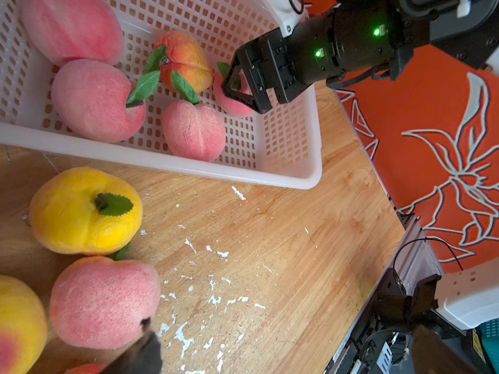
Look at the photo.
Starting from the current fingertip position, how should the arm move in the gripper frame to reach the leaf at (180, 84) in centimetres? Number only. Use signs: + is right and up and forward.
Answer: [-10.9, 8.2, 23.6]
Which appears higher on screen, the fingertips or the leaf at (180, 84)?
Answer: the leaf at (180, 84)
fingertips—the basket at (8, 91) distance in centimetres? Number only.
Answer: 31.5
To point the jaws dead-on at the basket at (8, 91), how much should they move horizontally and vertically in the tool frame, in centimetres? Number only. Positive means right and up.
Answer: [-24.7, 7.7]
